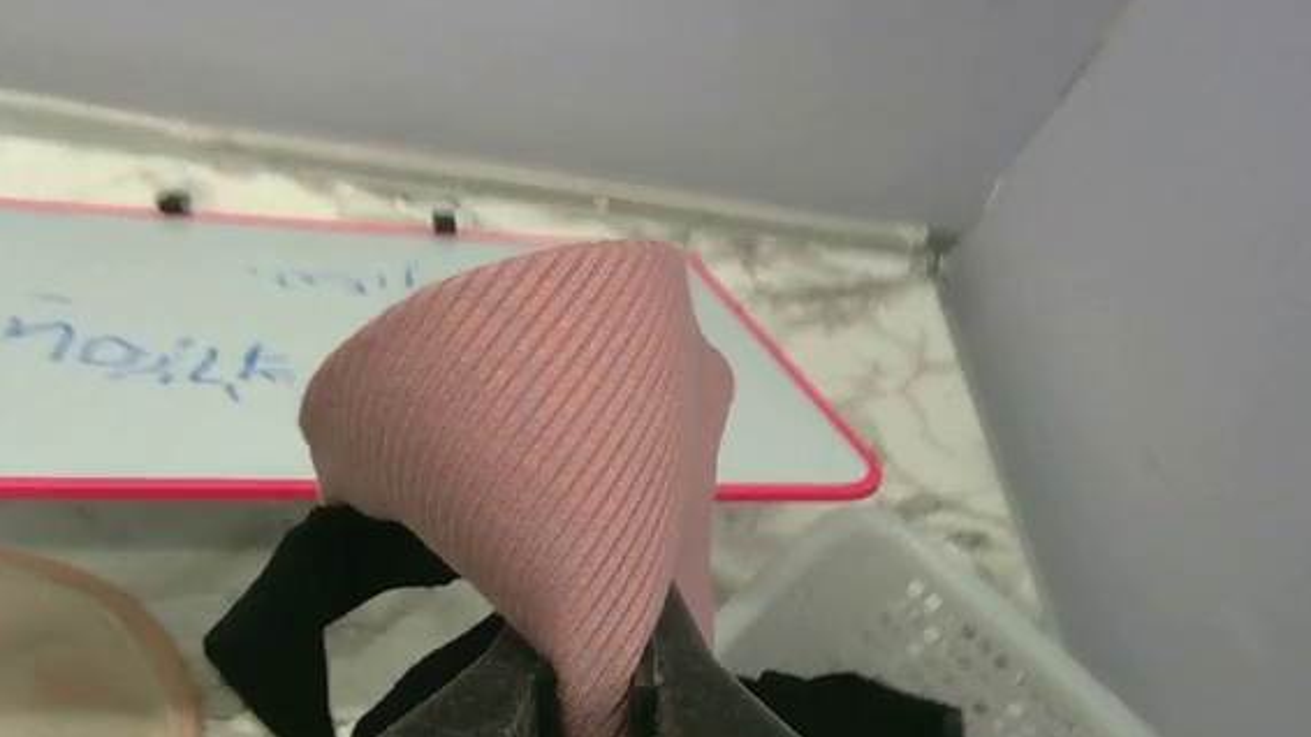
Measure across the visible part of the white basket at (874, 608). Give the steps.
Actual size: about 18.8 cm
Opposite edges: (763, 573), (1146, 725)
Apparent size = sqrt((1146 - 763)^2 + (725 - 573)^2) = 412 px
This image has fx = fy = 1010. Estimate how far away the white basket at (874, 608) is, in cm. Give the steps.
Depth = focal length * actual size / apparent size = 1010 * 18.8 / 412 = 46.1 cm
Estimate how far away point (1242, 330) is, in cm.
53.5
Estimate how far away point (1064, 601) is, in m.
0.648
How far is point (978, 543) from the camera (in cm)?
61.7
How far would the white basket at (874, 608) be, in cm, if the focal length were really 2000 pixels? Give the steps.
Depth = focal length * actual size / apparent size = 2000 * 18.8 / 412 = 91.3 cm
